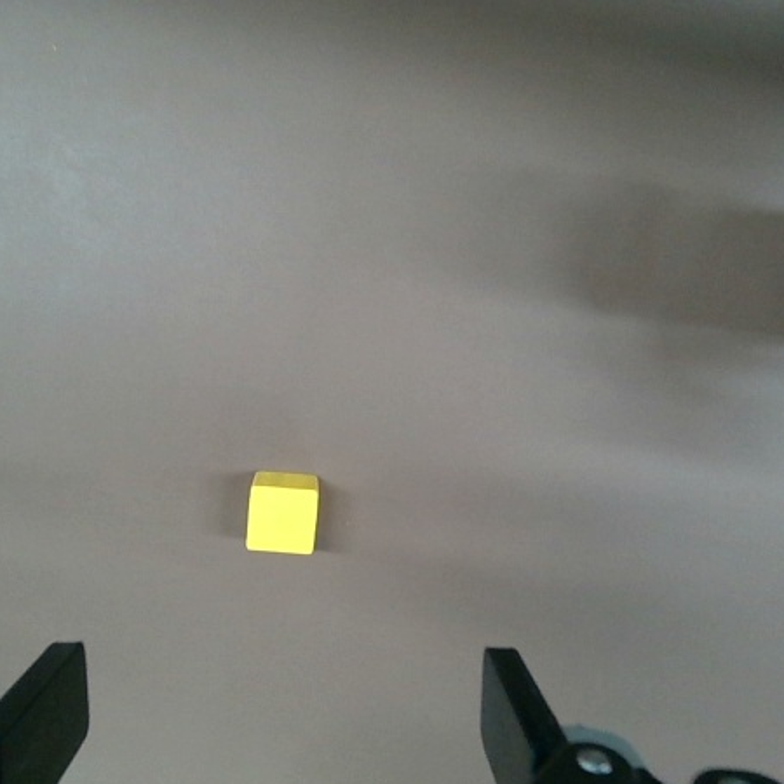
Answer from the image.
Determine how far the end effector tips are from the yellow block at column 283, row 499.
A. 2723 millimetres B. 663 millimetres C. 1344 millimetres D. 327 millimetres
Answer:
D. 327 millimetres
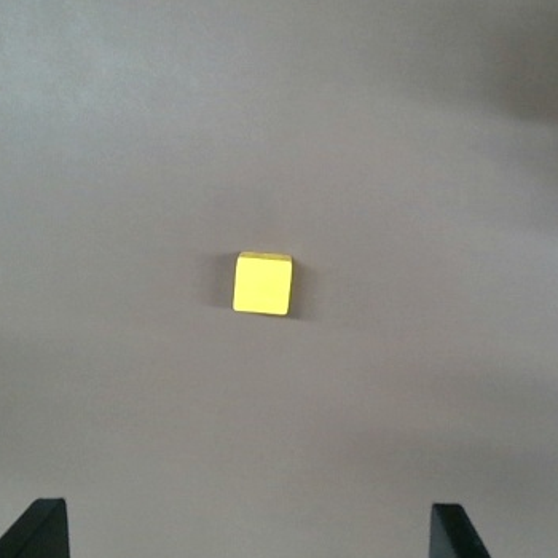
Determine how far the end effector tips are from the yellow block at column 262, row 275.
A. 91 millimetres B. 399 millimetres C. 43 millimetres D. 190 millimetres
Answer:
B. 399 millimetres
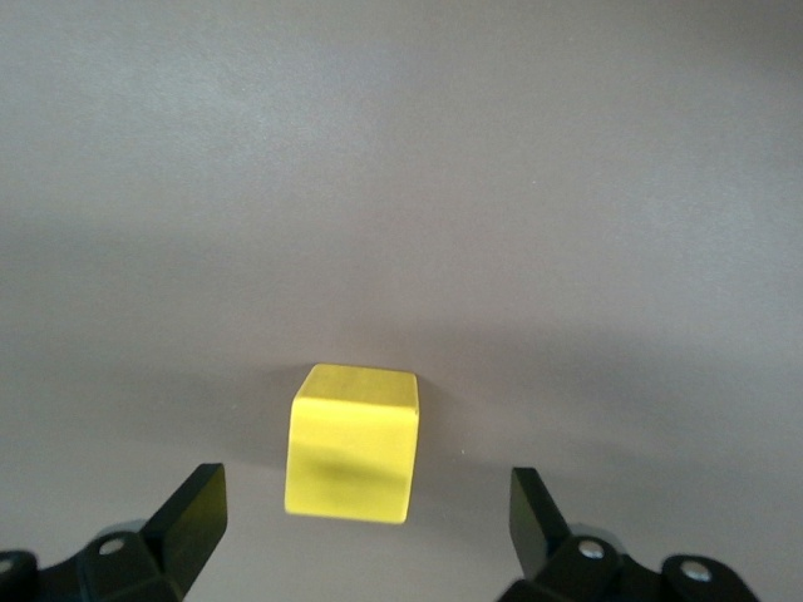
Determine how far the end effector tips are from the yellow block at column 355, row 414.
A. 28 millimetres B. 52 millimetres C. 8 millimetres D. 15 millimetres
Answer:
A. 28 millimetres
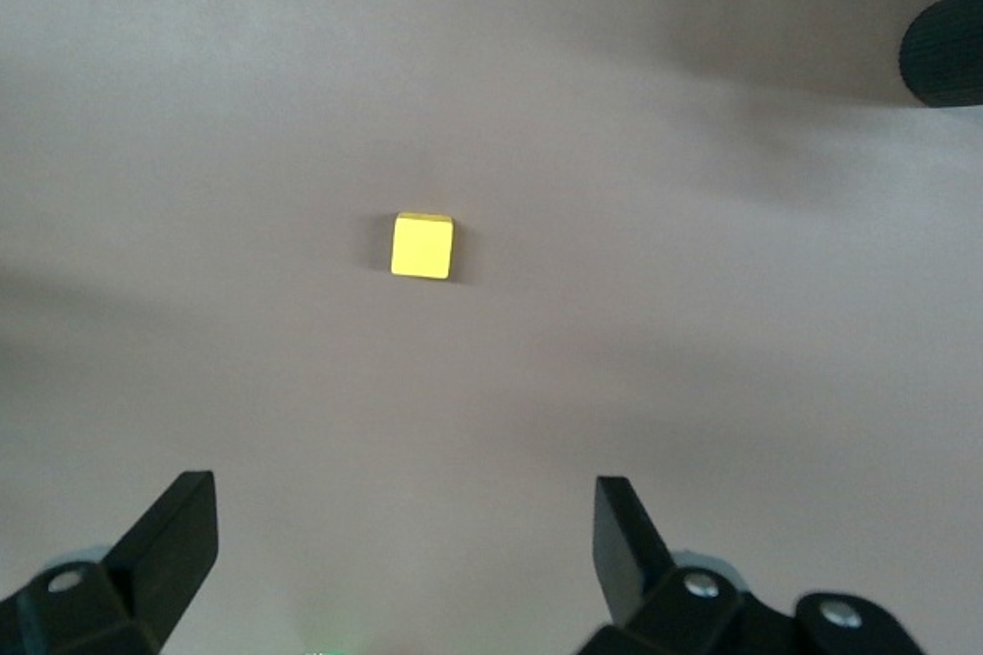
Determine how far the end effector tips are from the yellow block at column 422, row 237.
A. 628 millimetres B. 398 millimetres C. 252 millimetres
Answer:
B. 398 millimetres
